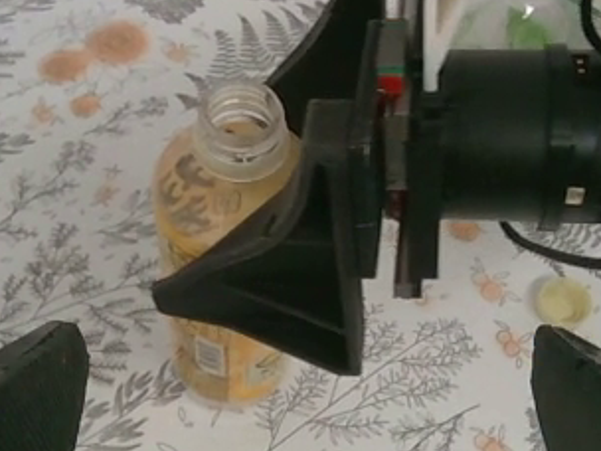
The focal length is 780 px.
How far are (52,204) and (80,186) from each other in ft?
0.066

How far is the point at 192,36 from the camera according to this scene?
0.545 meters

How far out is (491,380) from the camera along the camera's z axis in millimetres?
430

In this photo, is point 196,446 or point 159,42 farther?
point 159,42

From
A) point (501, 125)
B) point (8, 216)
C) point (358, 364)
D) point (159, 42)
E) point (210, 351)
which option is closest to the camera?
point (501, 125)

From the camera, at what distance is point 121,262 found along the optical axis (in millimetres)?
449

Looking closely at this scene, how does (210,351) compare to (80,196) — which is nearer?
(210,351)

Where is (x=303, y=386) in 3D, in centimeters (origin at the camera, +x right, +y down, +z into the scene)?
(0.2, 8.8, 42.0)

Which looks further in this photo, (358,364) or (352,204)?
(358,364)

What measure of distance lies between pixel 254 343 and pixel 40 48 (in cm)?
30.3

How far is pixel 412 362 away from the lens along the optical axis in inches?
16.99

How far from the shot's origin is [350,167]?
0.636 ft

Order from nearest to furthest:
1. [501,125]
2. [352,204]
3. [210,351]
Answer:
1. [352,204]
2. [501,125]
3. [210,351]

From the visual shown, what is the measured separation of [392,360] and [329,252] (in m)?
0.216

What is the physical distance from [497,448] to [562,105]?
0.240 meters

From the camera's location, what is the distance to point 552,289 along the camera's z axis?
46.2 cm

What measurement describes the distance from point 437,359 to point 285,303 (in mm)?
201

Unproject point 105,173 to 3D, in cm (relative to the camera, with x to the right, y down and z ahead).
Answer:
(-12.1, -3.2, 48.0)

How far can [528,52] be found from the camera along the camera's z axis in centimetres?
24.3

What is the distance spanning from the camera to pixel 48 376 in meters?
0.127

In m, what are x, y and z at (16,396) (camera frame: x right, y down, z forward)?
(-0.042, 0.025, 0.114)

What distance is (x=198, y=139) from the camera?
25.0 centimetres

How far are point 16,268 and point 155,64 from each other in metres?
0.172
